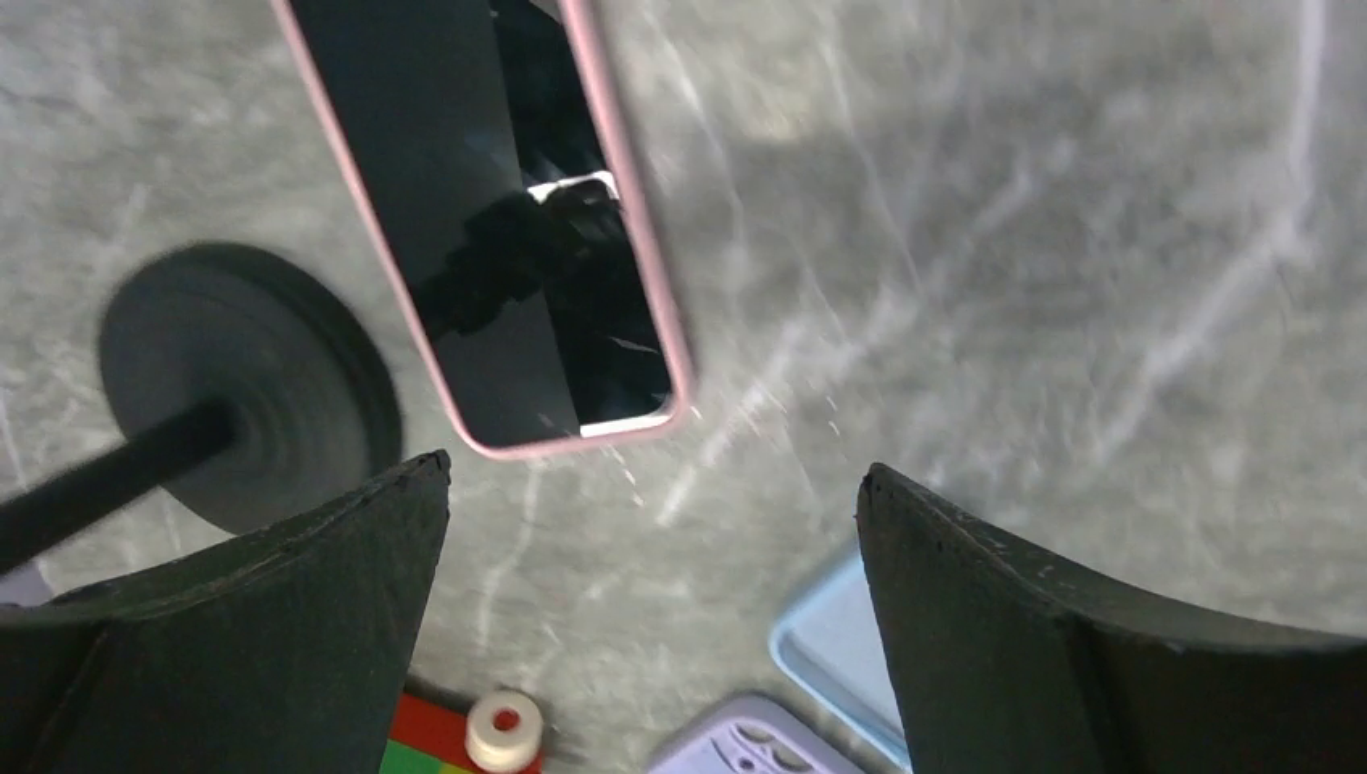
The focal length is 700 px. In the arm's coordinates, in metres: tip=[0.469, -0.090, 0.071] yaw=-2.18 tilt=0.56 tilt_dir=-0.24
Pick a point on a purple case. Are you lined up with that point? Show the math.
Purple case: at (747, 740)
Going straight down, the gripper lands at: (704, 384)
Error right in the picture ≈ 0.018 m
Error up in the picture ≈ -0.136 m
Picture right, in the arm's axes = (cos(yaw), sin(yaw)) = (cos(-2.18), sin(-2.18)) = (-0.572, -0.820)
Picture up, in the arm's axes = (-sin(yaw), cos(yaw)) = (0.820, -0.572)
Move = error right × picture right + error up × picture up = 0.018 × (-0.572, -0.820) + (-0.136) × (0.820, -0.572) = (-0.122, 0.063) m
New position = tip + move = (0.469, -0.090) + (-0.122, 0.063) = (0.347, -0.027) m
Distance to move = √((-0.122)² + 0.063²) = 0.137 m
Lined up (within 0.02 m)? 0.137 ≥ 0.02, so no
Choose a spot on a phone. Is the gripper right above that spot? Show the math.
Phone: at (458, 84)
Going straight down, the gripper lands at: (704, 384)
Error right in the picture ≈ -0.061 m
Error up in the picture ≈ 0.078 m
Picture right, in the arm's axes = (cos(yaw), sin(yaw)) = (cos(-2.18), sin(-2.18)) = (-0.572, -0.820)
Picture up, in the arm's axes = (-sin(yaw), cos(yaw)) = (0.820, -0.572)
Move = error right × picture right + error up × picture up = -0.061 × (-0.572, -0.820) + 0.078 × (0.820, -0.572) = (0.099, 0.005) m
New position = tip + move = (0.469, -0.090) + (0.099, 0.005) = (0.568, -0.085) m
Distance to move = √(0.099² + 0.005²) = 0.099 m
Lined up (within 0.02 m)? 0.099 ≥ 0.02, so no
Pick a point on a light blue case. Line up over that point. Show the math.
Light blue case: at (822, 637)
Going straight down, the gripper lands at: (704, 384)
Error right in the picture ≈ 0.041 m
Error up in the picture ≈ -0.085 m
Picture right, in the arm's axes = (cos(yaw), sin(yaw)) = (cos(-2.18), sin(-2.18)) = (-0.572, -0.820)
Picture up, in the arm's axes = (-sin(yaw), cos(yaw)) = (0.820, -0.572)
Move = error right × picture right + error up × picture up = 0.041 × (-0.572, -0.820) + (-0.085) × (0.820, -0.572) = (-0.093, 0.015) m
New position = tip + move = (0.469, -0.090) + (-0.093, 0.015) = (0.376, -0.075) m
Distance to move = √((-0.093)² + 0.015²) = 0.094 m
Lined up before the move (within 0.02 m)? 0.094 ≥ 0.02, so no
